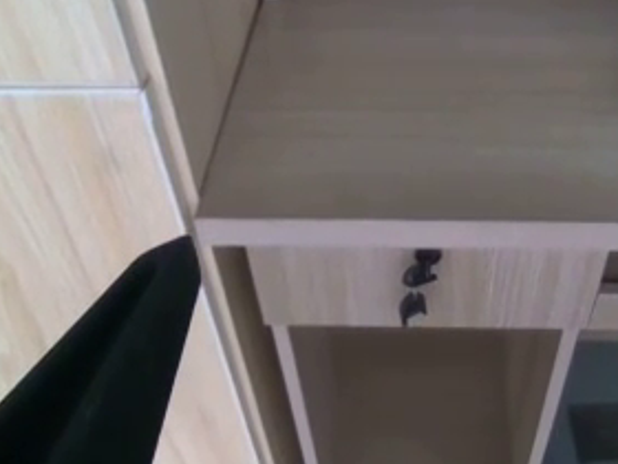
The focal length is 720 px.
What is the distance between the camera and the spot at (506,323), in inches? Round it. 25 in.
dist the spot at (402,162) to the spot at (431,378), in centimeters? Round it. 58 cm.
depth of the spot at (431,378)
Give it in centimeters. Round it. 108 cm.
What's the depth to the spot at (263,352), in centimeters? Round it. 75 cm.
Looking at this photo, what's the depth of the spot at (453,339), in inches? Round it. 44 in.
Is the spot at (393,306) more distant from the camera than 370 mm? Yes.
